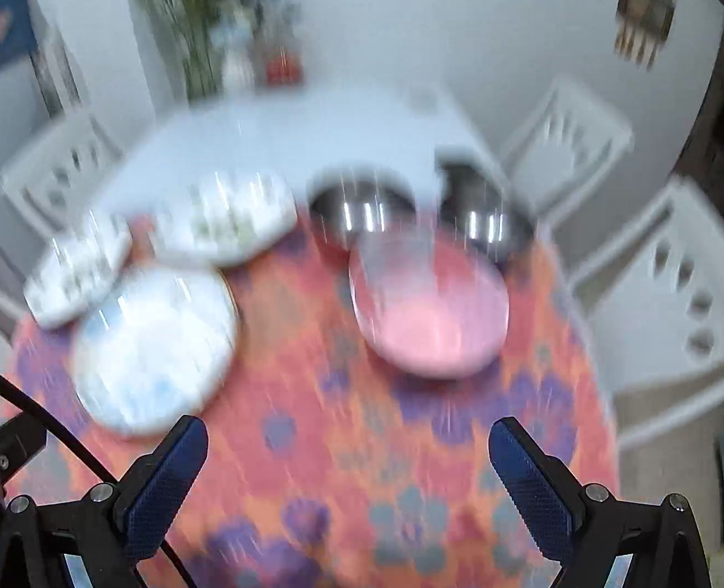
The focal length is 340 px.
closer one? the spot at x=105, y=460 / the spot at x=141, y=318
the spot at x=105, y=460
Which one is deeper in the image, the spot at x=135, y=481 or the spot at x=415, y=217?
the spot at x=415, y=217
The spot at x=211, y=67: more than 410 millimetres from the lens or not?
yes
does the spot at x=526, y=224 sit closer to the lens than the spot at x=597, y=192 does
yes
What's the length of the vector from the spot at x=211, y=67 to the spot at x=526, y=224?
881 millimetres
